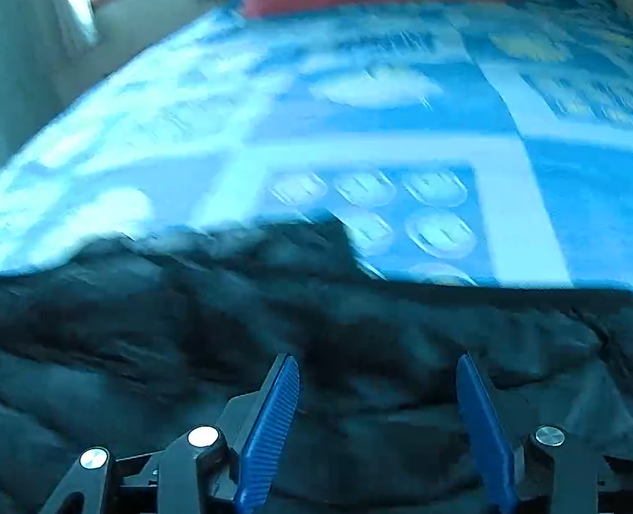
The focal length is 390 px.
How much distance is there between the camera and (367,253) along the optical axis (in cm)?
21.1

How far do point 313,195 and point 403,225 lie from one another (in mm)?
68

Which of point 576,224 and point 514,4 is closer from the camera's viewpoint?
point 576,224

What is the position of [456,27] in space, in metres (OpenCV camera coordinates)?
(0.222, -0.394, 0.542)

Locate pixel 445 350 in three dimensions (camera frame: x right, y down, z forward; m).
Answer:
(0.050, 0.037, 0.143)

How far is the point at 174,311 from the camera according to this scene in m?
0.17

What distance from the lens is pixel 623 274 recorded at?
0.16 meters

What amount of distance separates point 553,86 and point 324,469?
1.388 ft

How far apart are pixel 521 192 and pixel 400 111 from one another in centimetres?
14.9

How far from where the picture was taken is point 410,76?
1.279ft

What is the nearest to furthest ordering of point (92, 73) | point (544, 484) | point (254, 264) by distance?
point (544, 484) < point (254, 264) < point (92, 73)

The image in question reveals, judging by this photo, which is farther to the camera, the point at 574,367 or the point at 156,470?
the point at 574,367

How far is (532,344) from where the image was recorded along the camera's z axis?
0.459 ft

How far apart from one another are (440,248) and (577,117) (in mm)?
226

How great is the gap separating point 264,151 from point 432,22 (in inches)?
19.31

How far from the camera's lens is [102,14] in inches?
54.45

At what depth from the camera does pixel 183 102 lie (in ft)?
1.55

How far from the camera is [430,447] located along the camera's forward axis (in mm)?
122

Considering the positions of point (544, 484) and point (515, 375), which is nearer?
point (544, 484)

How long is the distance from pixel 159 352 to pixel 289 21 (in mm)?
857

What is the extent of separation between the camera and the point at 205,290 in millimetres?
172

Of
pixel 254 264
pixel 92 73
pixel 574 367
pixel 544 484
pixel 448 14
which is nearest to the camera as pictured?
pixel 544 484

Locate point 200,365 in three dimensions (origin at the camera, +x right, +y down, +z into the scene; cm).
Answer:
(-5.2, 4.7, 16.0)
